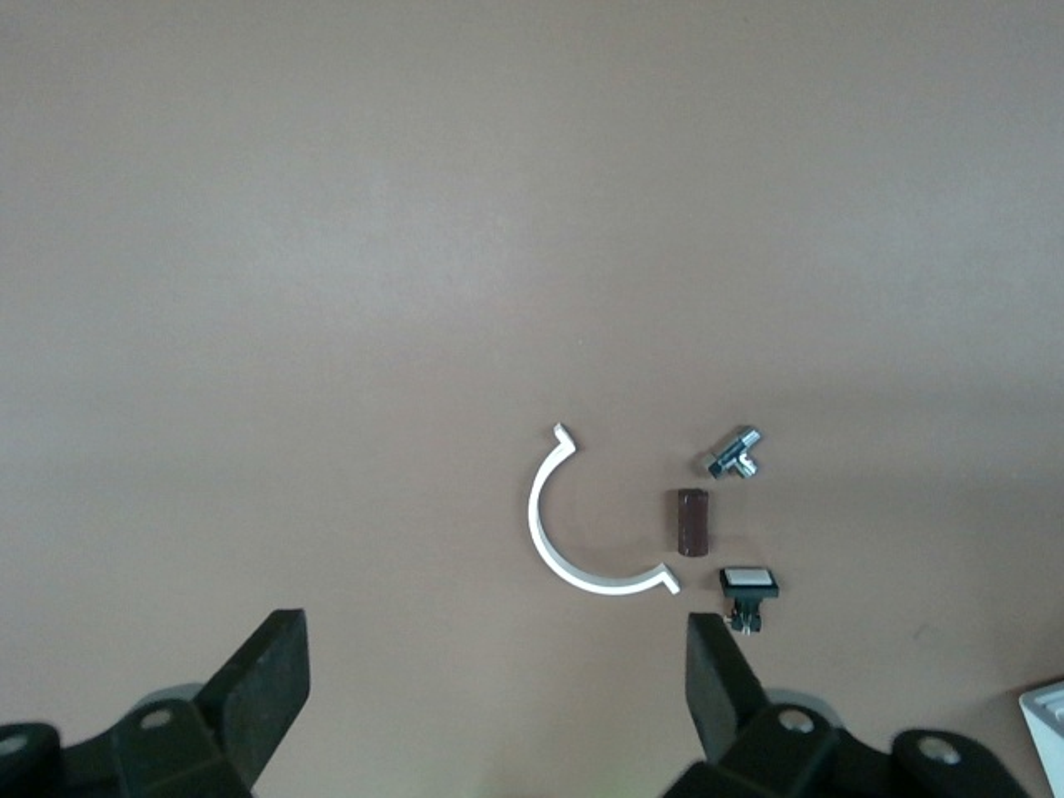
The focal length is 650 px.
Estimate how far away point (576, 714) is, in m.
0.681
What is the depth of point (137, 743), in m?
0.099
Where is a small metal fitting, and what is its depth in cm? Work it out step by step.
Pixel: (733, 458)
Opposite edges: (715, 478), (761, 439)
Apparent size = √((761 - 715)² + (478 - 439)²) = 60 px
Actual size ≈ 6.1 cm
Distance = focal length · actual size / apparent size = 650 · 6.1 / 60 = 66.1 cm
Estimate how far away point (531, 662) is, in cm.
67.7
